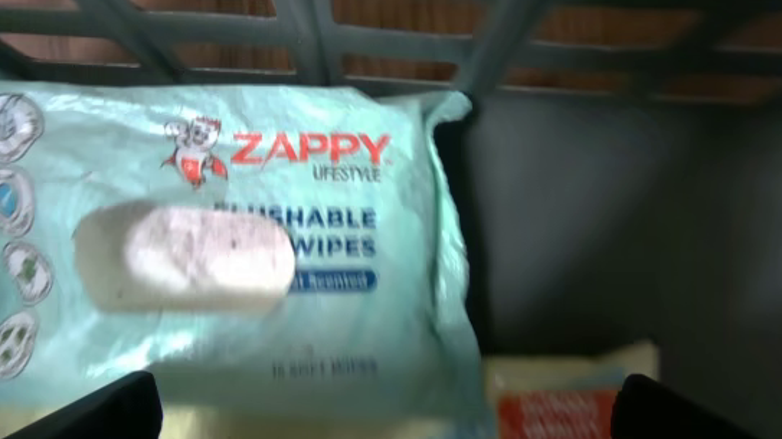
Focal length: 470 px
which direction should the robot hand go, and how much, to face the pale green packet at 314,156 straight on
Answer in millimeters. Digits only. Use signs: + is left and up.
(13, 44)

Along the gripper's forward direction, how far do the fingertips have left to the pale green packet at 314,156 in millimeters? Digits only.
25

